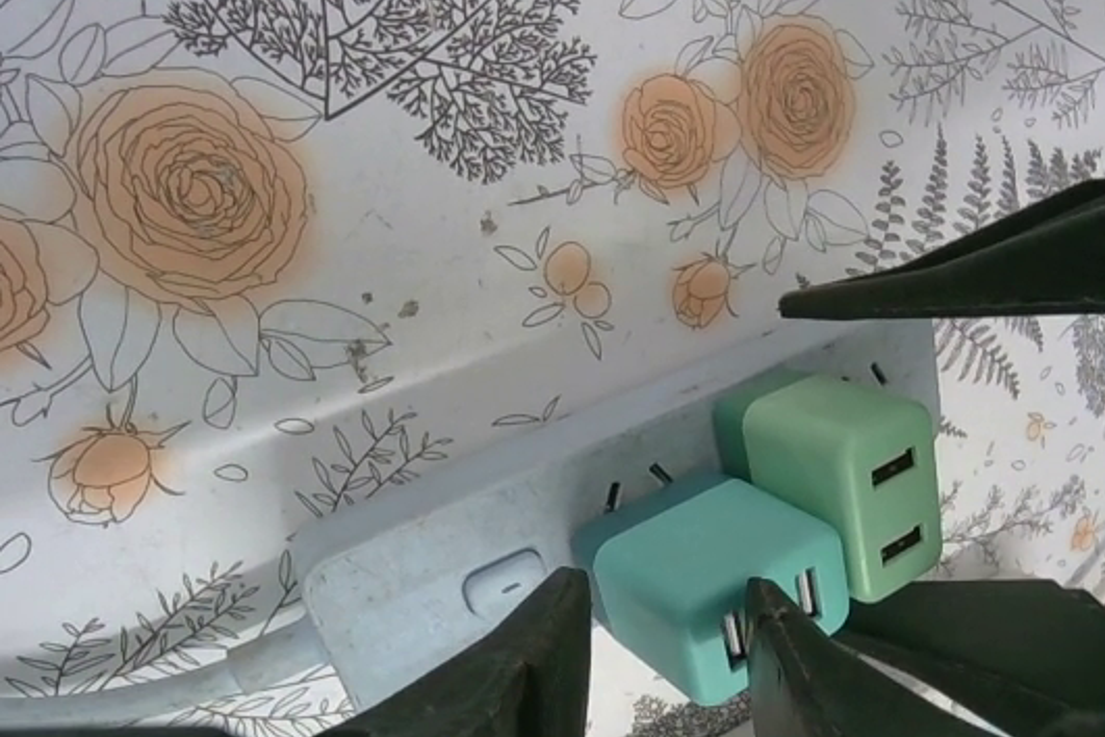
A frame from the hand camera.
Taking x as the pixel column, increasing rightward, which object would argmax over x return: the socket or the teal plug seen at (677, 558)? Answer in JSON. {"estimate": "the teal plug"}
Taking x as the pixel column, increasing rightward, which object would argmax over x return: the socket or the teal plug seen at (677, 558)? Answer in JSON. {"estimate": "the teal plug"}
